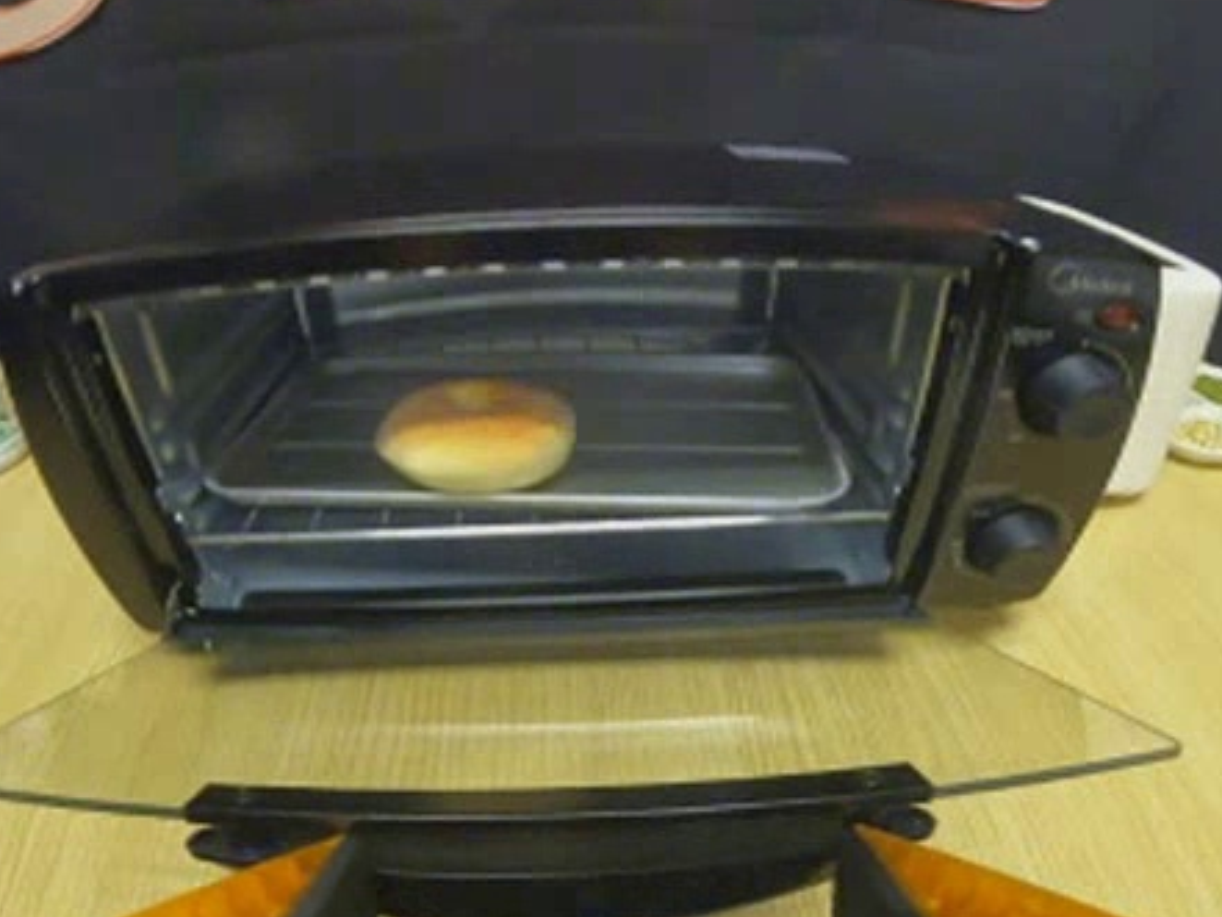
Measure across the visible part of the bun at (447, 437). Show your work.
Real span ≈ 7.9 cm
Edges: (375, 437), (574, 437)
Span in the image = 574 − 375 = 199 px
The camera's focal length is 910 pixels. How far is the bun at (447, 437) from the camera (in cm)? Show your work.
Depth = focal length × real span / span in the image = 910 × 7.9 / 199 = 36.1 cm
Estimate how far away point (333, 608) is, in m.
0.332
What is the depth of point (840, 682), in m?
0.340
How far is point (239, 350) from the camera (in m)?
0.365
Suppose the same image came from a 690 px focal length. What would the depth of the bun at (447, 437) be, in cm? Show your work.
Depth = focal length × real span / span in the image = 690 × 7.9 / 199 = 27.4 cm
